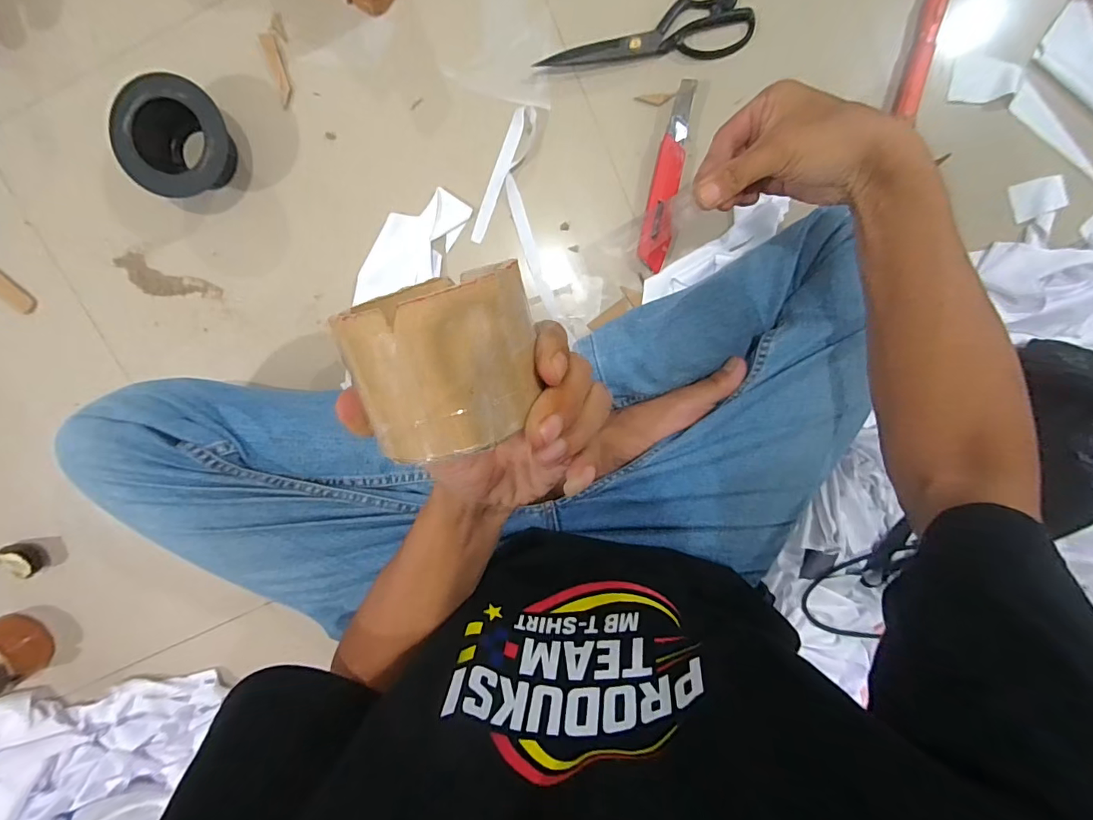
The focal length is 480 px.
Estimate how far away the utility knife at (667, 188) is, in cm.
50.3
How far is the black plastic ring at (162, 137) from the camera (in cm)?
47.9
